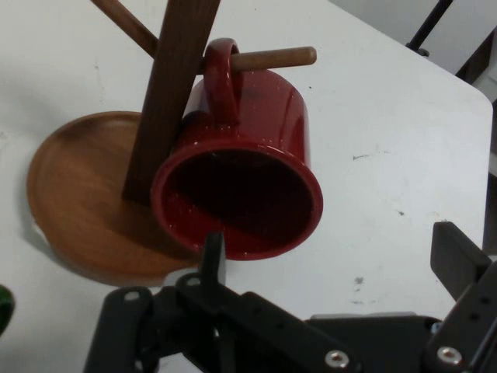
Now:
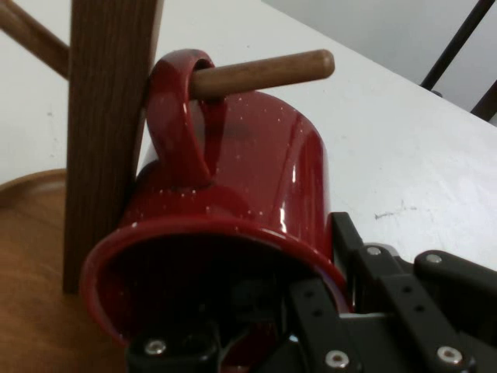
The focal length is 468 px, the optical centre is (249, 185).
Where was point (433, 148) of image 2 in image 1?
[410, 102]
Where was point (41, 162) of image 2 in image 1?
[94, 105]
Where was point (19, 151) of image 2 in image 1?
[77, 96]
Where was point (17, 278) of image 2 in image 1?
[90, 188]
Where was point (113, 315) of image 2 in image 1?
[167, 207]
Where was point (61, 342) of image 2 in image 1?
[123, 230]
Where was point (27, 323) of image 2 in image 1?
[100, 217]
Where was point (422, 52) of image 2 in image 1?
[418, 9]
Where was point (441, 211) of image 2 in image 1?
[409, 155]
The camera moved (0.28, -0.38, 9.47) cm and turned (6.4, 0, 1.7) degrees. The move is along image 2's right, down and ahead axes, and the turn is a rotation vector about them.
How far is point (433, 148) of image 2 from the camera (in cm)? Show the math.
Match in image 1: (410, 102)
Lens distortion: small
Without the rotation = (410, 102) rotated by (-6.4, 0, -1.7) degrees = (406, 150)
Shift in x = 406 − 433 = -27 px
Pixels from centre = 406 − 249 = 157 px
Depth = (focal length × move right − pixels from centre × move ahead) / shift = (468 × 0.28 − 157 × 9.47) / (-27) = (131.04 − 1486.79) / (-27) = -1355.75 / (-27) = 50.2 cm
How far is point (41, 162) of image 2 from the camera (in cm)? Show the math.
Match in image 1: (94, 105)
Lens distortion: small
Without the rotation = (94, 105) rotated by (-6.4, 0, -1.7) degrees = (94, 163)
Shift in x = 94 − 41 = 53 px
Pixels from centre = 94 − 249 = -155 px
Depth = (focal length × move right − pixels from centre × move ahead) / shift = (468 × 0.28 − (-155) × 9.47) / 53 = (131.04 − (-1467.85)) / 53 = 1598.89 / 53 = 30.2 cm
